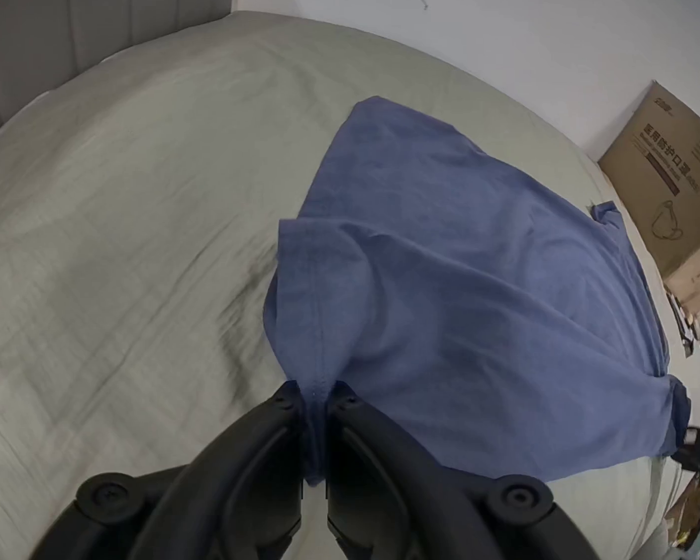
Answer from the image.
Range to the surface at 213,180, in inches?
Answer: Approx. 7.1 inches
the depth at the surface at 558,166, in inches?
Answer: Approx. 18.6 inches
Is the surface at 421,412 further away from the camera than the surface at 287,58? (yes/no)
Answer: No
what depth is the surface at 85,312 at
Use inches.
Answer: Approx. 4.3 inches
